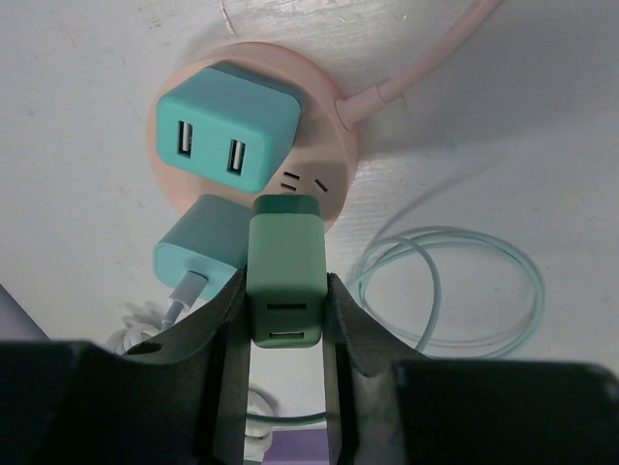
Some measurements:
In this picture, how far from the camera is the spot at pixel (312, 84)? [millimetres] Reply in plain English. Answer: Relative to the camera, the spot at pixel (312, 84) sits at a depth of 157 mm.
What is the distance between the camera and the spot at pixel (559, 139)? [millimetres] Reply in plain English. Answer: The distance between the lens and the spot at pixel (559, 139) is 166 mm.
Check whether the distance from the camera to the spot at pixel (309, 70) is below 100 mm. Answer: no
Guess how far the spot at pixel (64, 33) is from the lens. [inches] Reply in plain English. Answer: The distance between the lens and the spot at pixel (64, 33) is 7.5 in.
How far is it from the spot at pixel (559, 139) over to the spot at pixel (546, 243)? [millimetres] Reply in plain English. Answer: distance from the spot at pixel (559, 139) to the spot at pixel (546, 243) is roughly 57 mm
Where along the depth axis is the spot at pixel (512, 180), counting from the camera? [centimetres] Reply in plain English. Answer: From where the picture was taken, the spot at pixel (512, 180) is about 18.2 cm away.
